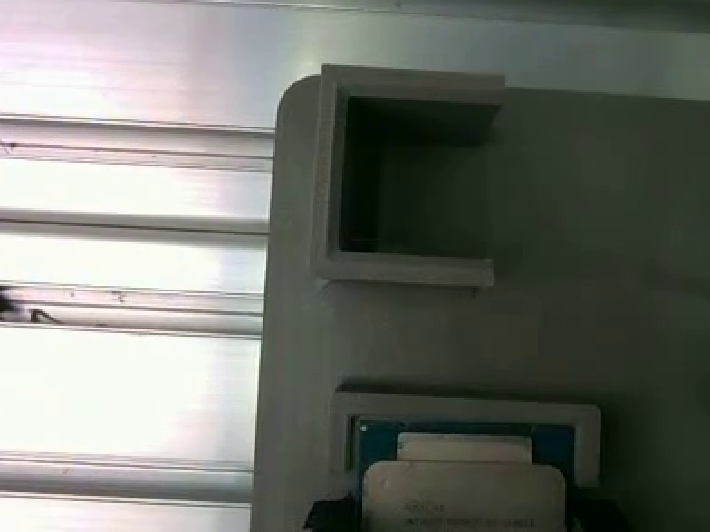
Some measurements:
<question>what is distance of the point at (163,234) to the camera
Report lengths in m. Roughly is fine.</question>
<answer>around 0.18 metres</answer>
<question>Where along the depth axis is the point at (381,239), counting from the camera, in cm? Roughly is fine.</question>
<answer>around 17 centimetres</answer>
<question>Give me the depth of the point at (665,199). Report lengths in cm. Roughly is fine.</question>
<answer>around 16 centimetres</answer>
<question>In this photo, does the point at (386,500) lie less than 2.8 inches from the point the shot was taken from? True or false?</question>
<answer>false</answer>
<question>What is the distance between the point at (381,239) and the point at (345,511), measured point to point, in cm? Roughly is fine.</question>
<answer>around 6 centimetres</answer>
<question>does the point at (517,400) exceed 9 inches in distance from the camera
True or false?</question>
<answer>false</answer>
